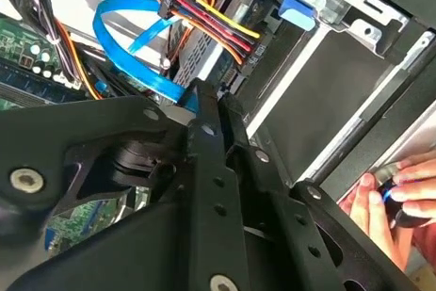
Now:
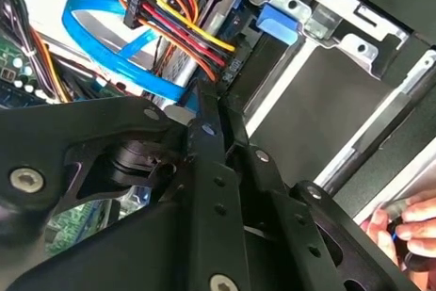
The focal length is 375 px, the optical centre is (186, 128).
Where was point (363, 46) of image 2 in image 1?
[369, 29]
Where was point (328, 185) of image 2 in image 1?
[338, 150]
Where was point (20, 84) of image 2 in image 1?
[38, 70]
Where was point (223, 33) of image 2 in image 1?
[246, 20]
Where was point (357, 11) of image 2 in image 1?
[366, 1]
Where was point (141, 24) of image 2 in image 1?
[173, 14]
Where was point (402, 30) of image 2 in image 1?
[404, 15]
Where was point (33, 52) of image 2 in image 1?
[58, 40]
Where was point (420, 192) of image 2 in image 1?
[409, 157]
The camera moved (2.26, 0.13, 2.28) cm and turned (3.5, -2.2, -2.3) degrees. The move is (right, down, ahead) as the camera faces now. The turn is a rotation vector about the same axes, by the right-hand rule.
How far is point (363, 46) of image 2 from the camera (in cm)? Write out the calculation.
Match in image 1: (369, 29)
Lens distortion: small
With the camera's turn undone = (369, 29) rotated by (-3.5, 2.2, 2.3) degrees = (388, 59)
Parallax in x = 388 - 363 = 25 px
Pixels from centre = 388 - 186 = 202 px
Depth = (focal length * move right - pixels from centre * move ahead) / parallax = (375 * 2.26 - 202 * 2.28) / 25 = (847.5 - 460.56) / 25 = 386.94 / 25 = 15.5 cm
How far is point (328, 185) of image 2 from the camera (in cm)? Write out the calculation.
Match in image 1: (338, 150)
Lens distortion: small
With the camera's turn undone = (338, 150) rotated by (-3.5, 2.2, 2.3) degrees = (355, 180)
Parallax in x = 355 - 328 = 27 px
Pixels from centre = 355 - 186 = 169 px
Depth = (focal length * move right - pixels from centre * move ahead) / parallax = (375 * 2.26 - 169 * 2.28) / 27 = (847.5 - 385.32) / 27 = 462.18 / 27 = 17.1 cm
